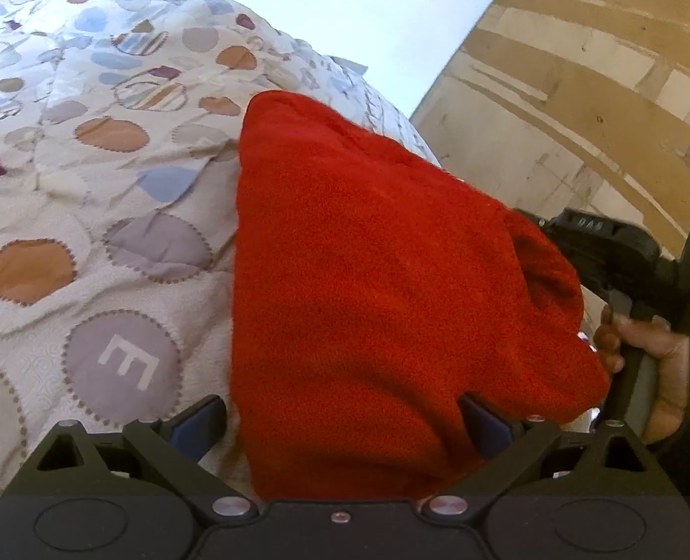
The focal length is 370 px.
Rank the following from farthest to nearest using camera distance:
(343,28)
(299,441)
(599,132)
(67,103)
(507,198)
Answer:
(343,28) → (507,198) → (599,132) → (67,103) → (299,441)

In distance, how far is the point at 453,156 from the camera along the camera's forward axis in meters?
1.275

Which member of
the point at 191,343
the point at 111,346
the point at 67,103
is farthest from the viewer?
the point at 67,103

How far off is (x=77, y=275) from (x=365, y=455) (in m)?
0.158

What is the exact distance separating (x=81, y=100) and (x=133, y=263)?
8.99 inches

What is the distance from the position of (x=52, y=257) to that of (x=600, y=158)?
1070 millimetres

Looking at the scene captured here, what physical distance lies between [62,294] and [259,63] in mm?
486

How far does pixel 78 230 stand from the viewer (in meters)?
0.165

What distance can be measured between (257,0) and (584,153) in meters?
1.238

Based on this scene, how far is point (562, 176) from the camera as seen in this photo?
0.862 metres

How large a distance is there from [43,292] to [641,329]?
353 mm

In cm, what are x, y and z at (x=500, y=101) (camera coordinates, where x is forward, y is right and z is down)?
(111.0, 54.3, -63.8)

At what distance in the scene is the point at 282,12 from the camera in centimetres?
113.9

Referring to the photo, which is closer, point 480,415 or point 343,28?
point 480,415

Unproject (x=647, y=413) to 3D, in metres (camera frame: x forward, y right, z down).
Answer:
(0.179, 0.210, 0.086)

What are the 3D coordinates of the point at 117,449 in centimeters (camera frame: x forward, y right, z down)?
(7.7, -6.0, 4.3)

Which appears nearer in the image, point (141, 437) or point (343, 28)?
point (141, 437)

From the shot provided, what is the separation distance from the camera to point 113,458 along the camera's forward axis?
3.01 inches

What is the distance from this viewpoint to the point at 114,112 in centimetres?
26.0

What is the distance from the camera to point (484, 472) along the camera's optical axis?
6.7 cm

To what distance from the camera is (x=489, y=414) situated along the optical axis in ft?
0.362

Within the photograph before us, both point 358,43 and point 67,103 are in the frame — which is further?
point 358,43

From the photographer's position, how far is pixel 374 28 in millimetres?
1259
